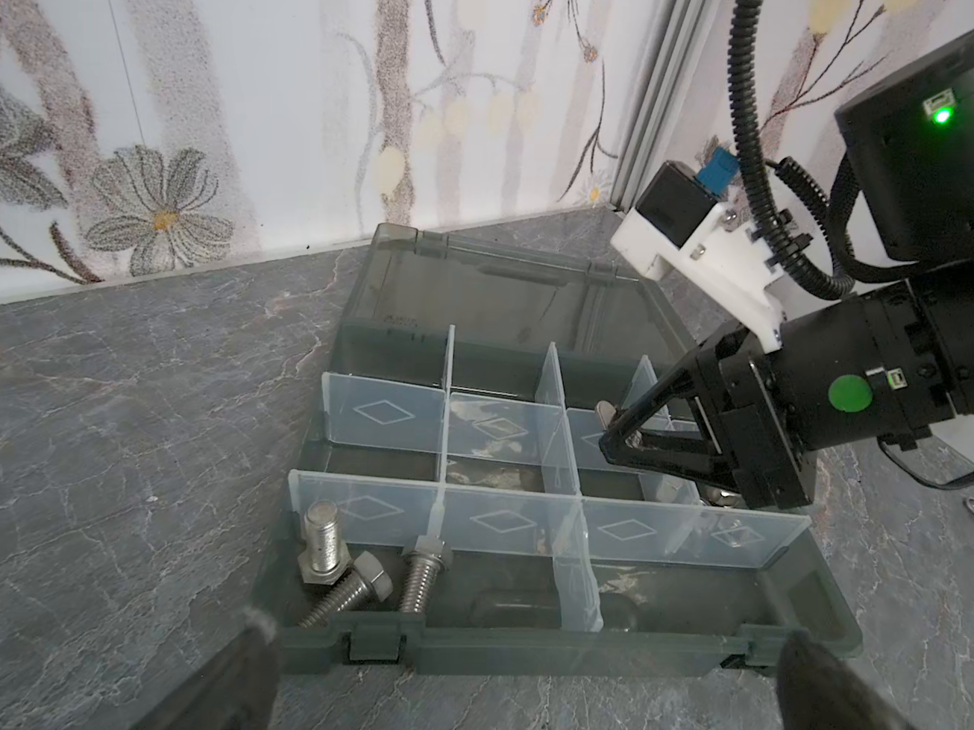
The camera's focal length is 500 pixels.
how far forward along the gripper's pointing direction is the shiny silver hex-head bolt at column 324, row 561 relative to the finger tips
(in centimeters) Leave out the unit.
10.7
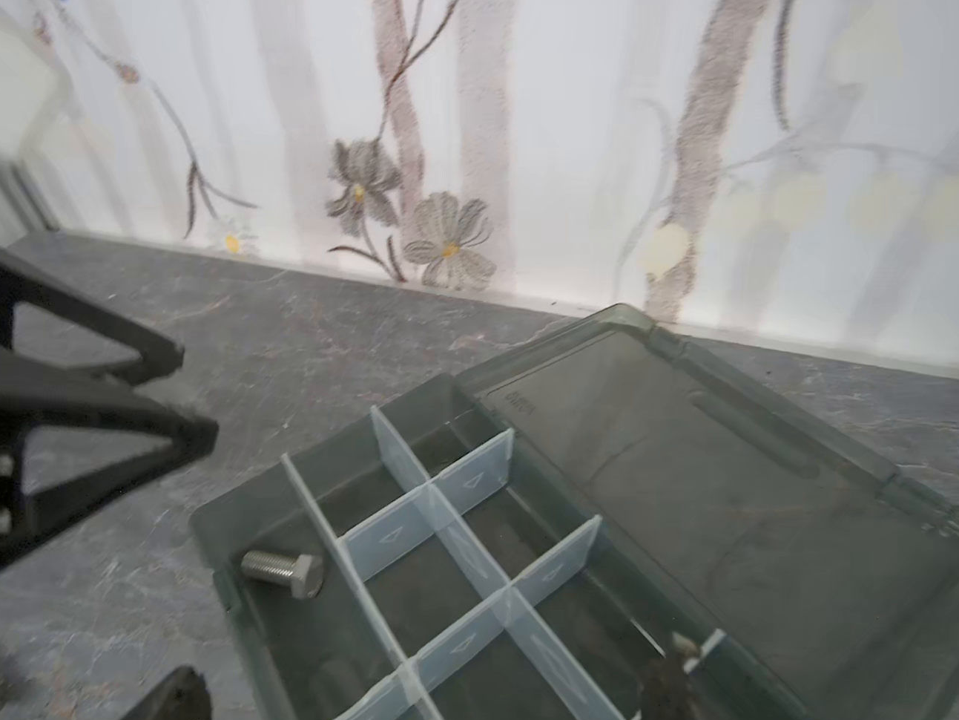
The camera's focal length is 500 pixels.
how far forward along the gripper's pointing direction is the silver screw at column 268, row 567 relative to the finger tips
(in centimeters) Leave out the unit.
17.9
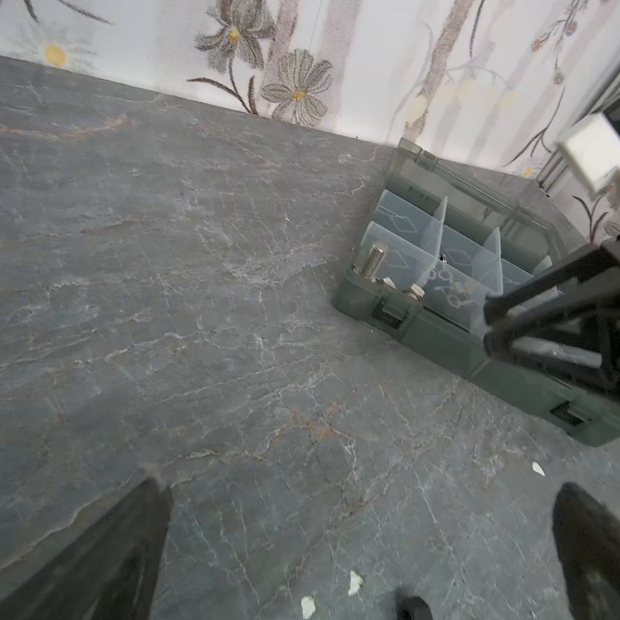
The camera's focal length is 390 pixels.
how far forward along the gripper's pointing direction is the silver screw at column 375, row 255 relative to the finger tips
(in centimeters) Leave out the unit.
25.9
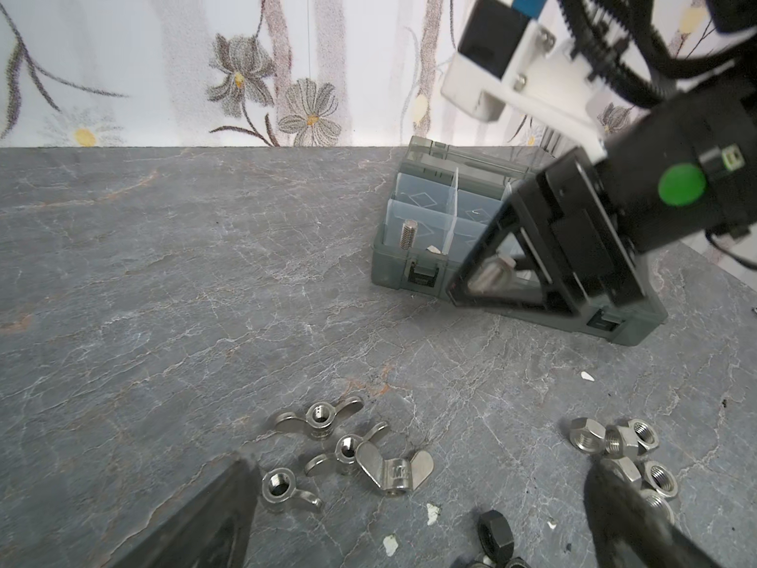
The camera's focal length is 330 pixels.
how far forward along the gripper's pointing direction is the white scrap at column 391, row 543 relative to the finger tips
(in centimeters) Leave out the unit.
4.2
